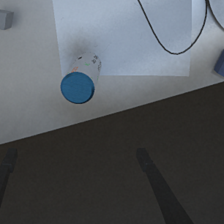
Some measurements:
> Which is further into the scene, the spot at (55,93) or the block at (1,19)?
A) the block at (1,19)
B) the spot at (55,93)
B
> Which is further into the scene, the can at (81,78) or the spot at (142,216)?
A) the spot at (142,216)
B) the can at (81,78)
A
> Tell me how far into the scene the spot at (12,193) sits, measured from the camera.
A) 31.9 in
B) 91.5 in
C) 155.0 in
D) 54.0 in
A
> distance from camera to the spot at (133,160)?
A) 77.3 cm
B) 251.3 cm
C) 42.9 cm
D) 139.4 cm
A
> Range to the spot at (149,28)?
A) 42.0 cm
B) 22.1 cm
A
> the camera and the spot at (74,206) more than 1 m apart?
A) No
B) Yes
A
